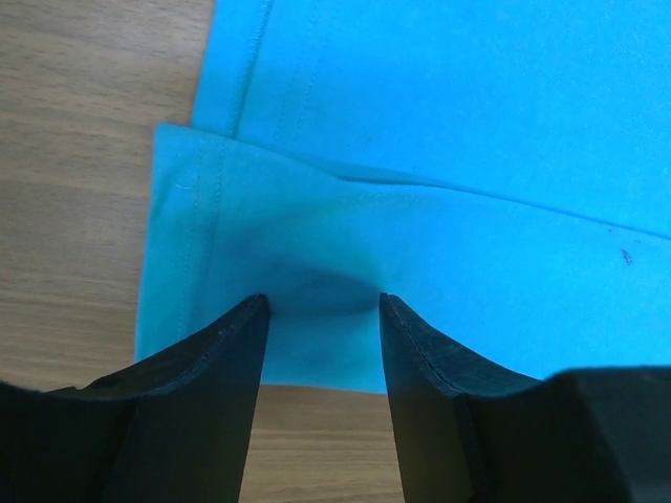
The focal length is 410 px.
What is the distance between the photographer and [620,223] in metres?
0.16

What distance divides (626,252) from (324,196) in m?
0.13

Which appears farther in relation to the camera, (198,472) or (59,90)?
(59,90)

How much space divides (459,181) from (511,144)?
2.2 cm

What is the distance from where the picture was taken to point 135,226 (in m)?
0.13

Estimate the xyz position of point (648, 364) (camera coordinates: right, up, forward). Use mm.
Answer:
(149, -51, 195)

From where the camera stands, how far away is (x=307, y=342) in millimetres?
160

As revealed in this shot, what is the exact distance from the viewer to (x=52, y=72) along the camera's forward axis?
0.12 m

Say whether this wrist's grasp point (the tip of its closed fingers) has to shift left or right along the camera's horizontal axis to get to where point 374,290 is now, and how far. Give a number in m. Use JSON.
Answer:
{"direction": "right", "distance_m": 0.020}

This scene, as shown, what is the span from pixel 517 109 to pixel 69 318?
171 millimetres

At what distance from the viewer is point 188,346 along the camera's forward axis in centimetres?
9.4

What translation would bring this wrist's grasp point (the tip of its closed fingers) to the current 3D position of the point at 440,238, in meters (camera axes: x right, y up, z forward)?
(0.044, 0.023, 0.003)

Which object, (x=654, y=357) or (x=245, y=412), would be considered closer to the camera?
(x=245, y=412)

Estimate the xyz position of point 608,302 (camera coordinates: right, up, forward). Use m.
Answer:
(0.116, -0.019, 0.174)

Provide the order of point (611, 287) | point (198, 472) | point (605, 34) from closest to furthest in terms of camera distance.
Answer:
1. point (198, 472)
2. point (605, 34)
3. point (611, 287)

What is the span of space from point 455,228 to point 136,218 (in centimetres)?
11.1

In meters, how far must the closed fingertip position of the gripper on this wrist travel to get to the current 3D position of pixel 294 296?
0.01

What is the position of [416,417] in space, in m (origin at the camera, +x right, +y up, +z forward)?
(0.015, -0.032, 0.080)

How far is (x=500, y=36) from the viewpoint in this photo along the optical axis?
13.2cm

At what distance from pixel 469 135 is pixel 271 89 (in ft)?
0.22

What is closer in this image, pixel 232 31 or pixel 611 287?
pixel 232 31

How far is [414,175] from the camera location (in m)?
0.14

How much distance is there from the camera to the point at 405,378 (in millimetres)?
93

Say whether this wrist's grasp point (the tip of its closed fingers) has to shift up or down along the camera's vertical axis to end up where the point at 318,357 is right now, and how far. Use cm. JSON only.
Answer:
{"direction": "down", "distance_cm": 2.4}

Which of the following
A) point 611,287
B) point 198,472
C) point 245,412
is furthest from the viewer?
point 611,287

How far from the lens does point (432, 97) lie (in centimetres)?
13.5

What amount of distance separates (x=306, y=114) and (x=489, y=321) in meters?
0.11
